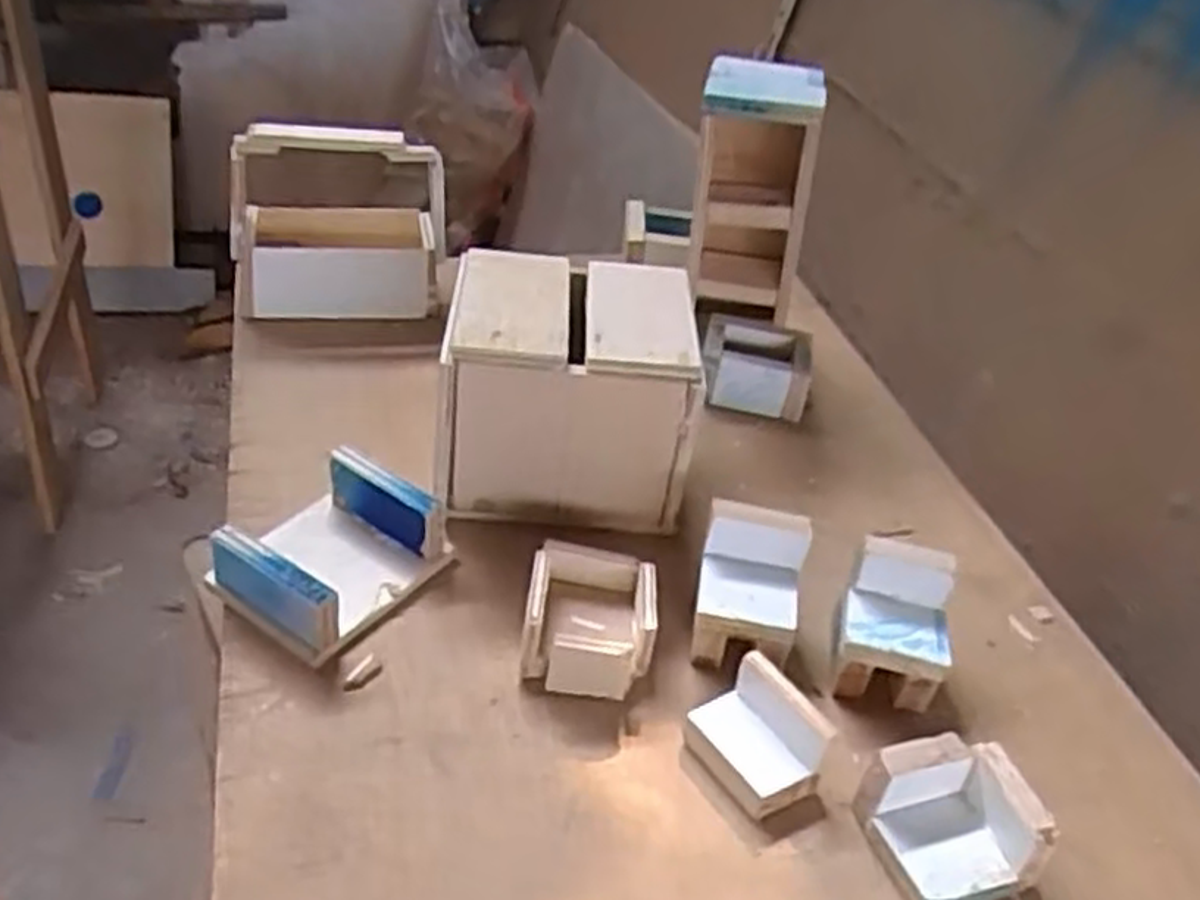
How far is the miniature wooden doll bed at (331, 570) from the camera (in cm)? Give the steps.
Edges: (248, 620), (418, 486)
True size ≈ 13.1 cm
Apparent size = √((418 − 248)² + (620 − 486)²) = 216 px
Focal length ≈ 1060 px
Depth = focal length × true size / apparent size = 1060 × 13.1 / 216 = 64.3 cm
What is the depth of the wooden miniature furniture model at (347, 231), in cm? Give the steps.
Edges: (229, 220), (446, 220)
True size ≈ 18.1 cm
Apparent size = 446 − 229 = 217 px
Depth = focal length × true size / apparent size = 1060 × 18.1 / 217 = 88.4 cm
